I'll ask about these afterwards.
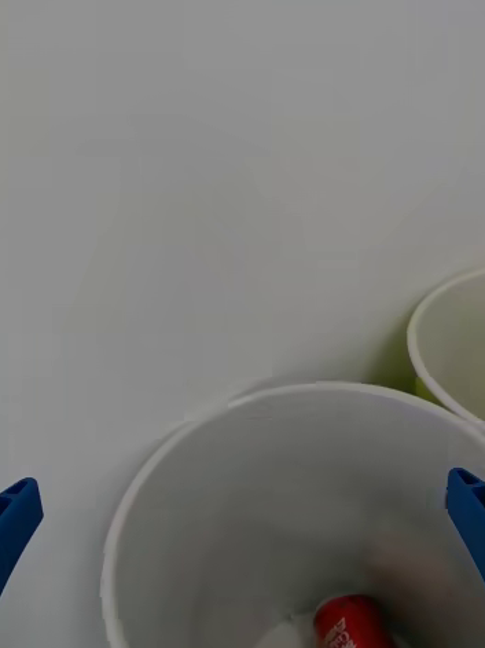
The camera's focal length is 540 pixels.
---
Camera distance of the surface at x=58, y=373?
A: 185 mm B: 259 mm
B
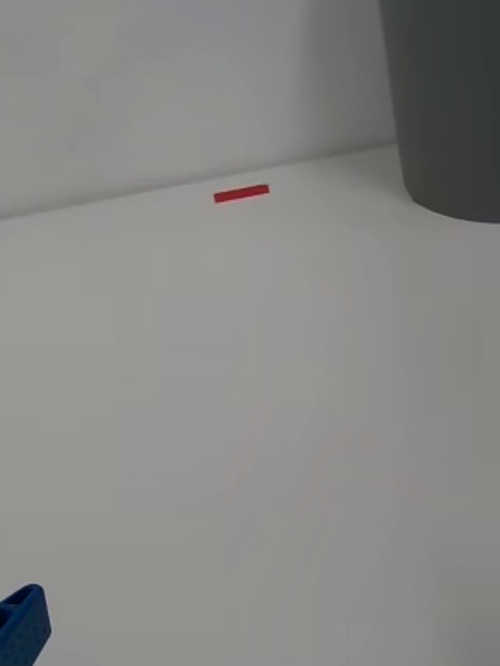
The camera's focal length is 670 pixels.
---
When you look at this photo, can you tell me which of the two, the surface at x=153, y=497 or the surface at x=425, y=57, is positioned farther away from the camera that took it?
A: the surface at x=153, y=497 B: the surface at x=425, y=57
B
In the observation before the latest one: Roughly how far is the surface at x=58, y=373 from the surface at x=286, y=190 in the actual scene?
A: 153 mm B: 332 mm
A
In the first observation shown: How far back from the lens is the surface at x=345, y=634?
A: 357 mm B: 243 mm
A
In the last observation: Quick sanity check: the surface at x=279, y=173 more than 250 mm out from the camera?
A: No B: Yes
B
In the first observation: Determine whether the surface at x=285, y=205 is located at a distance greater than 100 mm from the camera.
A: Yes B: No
A
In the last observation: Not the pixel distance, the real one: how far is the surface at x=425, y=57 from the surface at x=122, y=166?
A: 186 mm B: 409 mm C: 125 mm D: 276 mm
D
